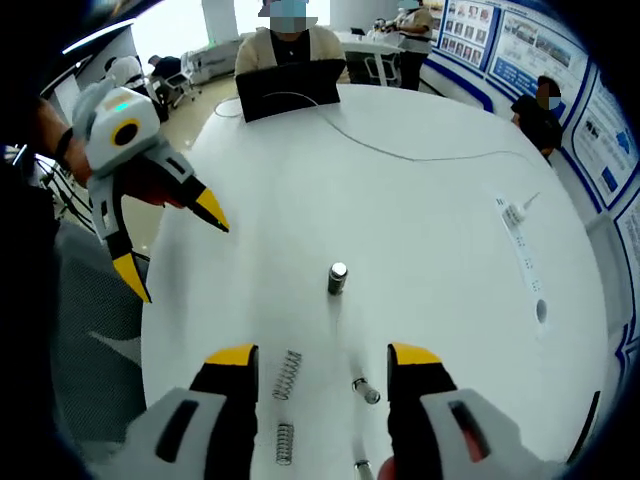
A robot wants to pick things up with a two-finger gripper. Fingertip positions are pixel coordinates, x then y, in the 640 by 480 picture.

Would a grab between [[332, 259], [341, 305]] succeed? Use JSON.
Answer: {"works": true}

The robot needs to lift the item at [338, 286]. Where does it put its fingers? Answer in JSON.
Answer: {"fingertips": [[318, 279], [356, 285]]}

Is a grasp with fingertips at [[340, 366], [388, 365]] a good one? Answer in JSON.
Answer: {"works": false, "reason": "slips"}

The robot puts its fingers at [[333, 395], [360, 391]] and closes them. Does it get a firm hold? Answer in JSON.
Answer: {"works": false, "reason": "finger_hits_object"}

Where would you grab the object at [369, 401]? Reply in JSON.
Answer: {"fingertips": [[347, 396], [383, 385]]}

